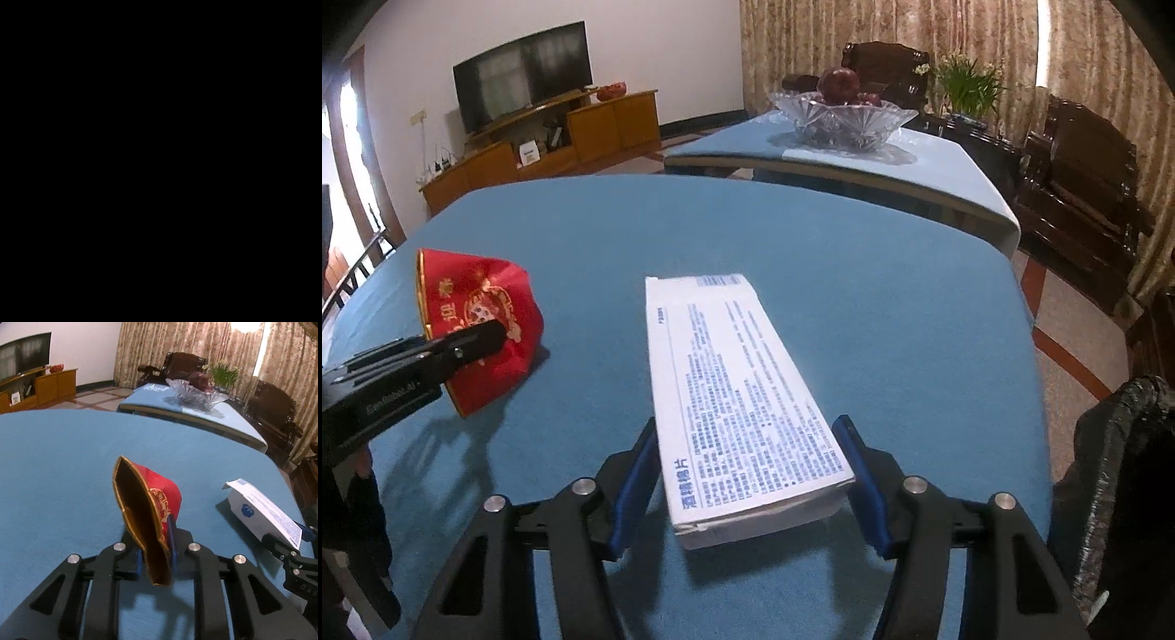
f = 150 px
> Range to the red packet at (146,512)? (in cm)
The red packet at (146,512) sits 9.0 cm from the camera.
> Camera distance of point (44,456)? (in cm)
Point (44,456) sits 21.1 cm from the camera.
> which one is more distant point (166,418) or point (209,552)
Of point (166,418) and point (209,552), the more remote from the camera is point (166,418).
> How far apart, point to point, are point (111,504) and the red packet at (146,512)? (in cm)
Between point (111,504) and the red packet at (146,512), the distance is 9.6 cm.
